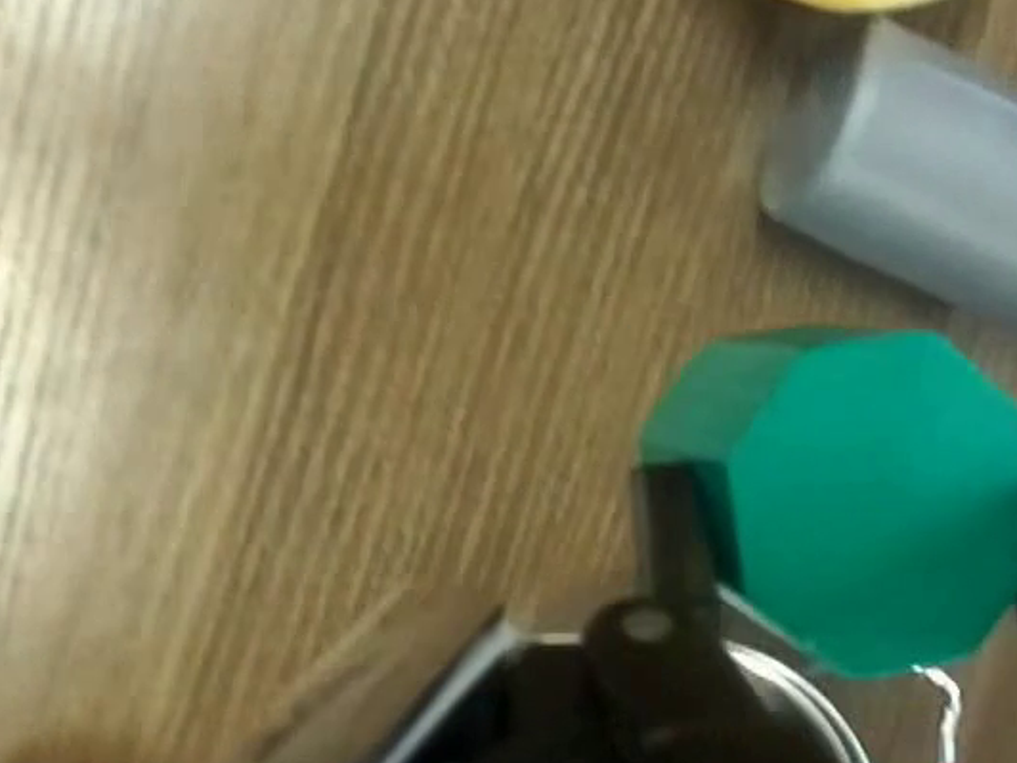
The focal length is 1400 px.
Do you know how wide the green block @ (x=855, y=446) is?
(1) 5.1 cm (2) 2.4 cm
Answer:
1
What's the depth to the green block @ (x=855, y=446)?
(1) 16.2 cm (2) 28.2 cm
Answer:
1
